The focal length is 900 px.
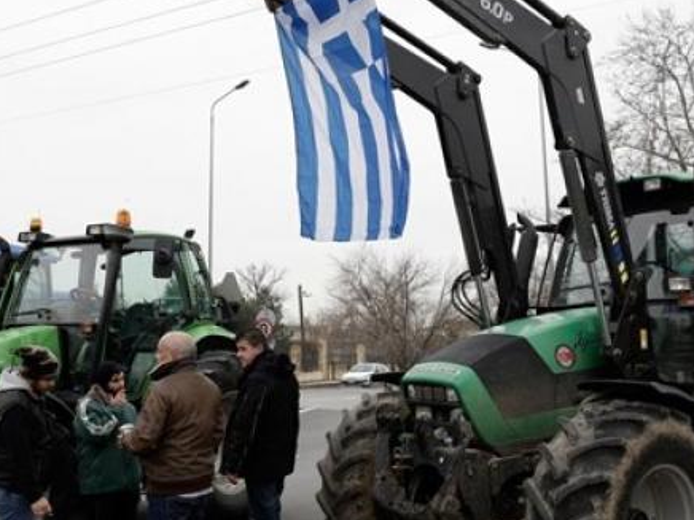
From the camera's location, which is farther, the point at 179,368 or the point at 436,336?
the point at 436,336

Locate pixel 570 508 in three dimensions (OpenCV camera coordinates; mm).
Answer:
(1086, 1212, 4532)

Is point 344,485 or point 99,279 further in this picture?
point 99,279

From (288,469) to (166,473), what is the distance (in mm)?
1201

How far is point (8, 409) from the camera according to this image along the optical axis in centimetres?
511

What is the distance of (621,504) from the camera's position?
181 inches

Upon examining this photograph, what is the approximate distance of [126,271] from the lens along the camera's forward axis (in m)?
8.18

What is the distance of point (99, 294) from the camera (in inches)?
310

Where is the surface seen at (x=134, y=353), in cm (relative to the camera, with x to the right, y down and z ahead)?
(-196, 87, 816)

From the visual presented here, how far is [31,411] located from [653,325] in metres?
4.05

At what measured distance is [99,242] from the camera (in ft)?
26.4

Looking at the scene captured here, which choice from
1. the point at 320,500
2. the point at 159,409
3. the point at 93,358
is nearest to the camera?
the point at 159,409

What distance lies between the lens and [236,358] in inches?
333

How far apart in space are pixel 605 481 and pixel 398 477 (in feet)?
5.15

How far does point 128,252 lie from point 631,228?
14.4ft

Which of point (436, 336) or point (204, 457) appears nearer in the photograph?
point (204, 457)

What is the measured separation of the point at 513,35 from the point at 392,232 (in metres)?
1.40

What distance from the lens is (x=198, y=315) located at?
9.01 meters

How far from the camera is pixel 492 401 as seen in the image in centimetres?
538

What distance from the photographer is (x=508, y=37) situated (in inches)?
217

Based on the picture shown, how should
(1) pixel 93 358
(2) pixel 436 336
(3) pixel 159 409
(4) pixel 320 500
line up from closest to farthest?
(3) pixel 159 409, (4) pixel 320 500, (1) pixel 93 358, (2) pixel 436 336

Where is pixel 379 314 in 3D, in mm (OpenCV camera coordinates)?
(2149, 3635, 61077)

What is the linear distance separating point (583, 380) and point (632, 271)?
81 centimetres
